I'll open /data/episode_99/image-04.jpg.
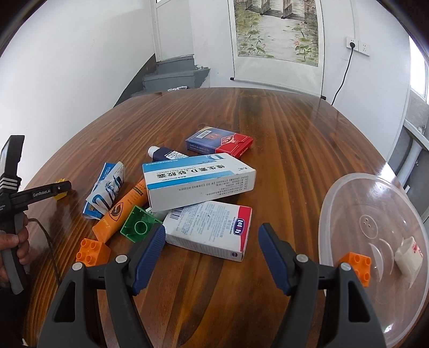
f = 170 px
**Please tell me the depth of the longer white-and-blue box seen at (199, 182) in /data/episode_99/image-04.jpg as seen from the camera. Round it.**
Maybe 14cm.

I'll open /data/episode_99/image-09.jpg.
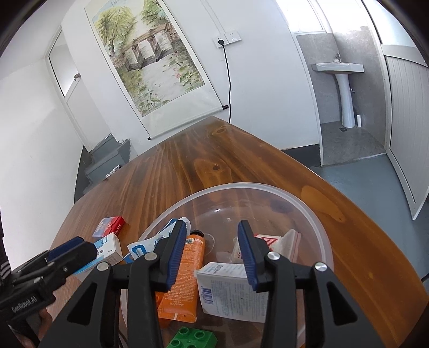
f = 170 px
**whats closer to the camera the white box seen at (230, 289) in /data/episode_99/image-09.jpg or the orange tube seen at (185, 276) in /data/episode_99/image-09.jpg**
The white box is closer.

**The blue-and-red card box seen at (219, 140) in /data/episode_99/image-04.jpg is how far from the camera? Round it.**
About 24cm.

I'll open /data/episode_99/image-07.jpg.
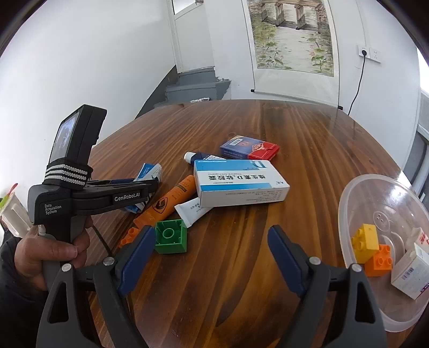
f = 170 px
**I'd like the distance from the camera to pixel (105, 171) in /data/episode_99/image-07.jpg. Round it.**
33cm.

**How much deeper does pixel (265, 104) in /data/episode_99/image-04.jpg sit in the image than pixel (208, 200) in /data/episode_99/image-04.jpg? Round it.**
Just about 28cm.

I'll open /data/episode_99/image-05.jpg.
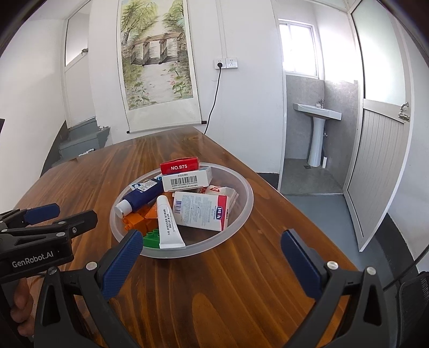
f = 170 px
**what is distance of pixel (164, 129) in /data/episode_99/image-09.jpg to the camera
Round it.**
Approximately 132cm.

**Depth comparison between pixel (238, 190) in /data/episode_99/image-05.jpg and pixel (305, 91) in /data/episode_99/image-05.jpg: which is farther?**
That would be pixel (305, 91) in /data/episode_99/image-05.jpg.

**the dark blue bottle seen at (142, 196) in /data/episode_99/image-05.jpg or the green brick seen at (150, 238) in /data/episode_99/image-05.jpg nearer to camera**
That would be the green brick.

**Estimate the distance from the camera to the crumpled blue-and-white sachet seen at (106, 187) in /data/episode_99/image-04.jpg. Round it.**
Around 19cm.

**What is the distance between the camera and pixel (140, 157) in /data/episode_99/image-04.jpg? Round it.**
The depth is 27cm.

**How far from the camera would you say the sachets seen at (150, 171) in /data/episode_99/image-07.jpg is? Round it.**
I'd say 24cm.

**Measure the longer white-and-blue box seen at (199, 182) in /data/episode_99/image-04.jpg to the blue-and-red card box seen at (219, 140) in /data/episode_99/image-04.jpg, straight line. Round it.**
It comes to 12cm.

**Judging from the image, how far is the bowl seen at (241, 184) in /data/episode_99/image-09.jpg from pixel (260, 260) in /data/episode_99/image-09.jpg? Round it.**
About 14cm.

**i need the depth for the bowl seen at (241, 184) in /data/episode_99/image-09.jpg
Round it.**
Its depth is about 21cm.

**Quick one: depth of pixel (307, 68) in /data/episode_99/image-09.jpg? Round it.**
74cm.

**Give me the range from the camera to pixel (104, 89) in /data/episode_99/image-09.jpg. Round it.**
About 114cm from the camera.

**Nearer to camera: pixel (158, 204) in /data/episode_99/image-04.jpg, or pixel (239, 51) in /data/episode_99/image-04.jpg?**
Should be pixel (158, 204) in /data/episode_99/image-04.jpg.

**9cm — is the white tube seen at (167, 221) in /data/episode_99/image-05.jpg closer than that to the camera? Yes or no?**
No.

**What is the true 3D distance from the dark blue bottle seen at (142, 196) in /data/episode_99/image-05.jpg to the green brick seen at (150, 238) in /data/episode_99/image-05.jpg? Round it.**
Approximately 7cm.

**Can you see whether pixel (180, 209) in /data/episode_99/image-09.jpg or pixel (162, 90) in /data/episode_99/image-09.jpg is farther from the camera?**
Pixel (162, 90) in /data/episode_99/image-09.jpg is more distant.

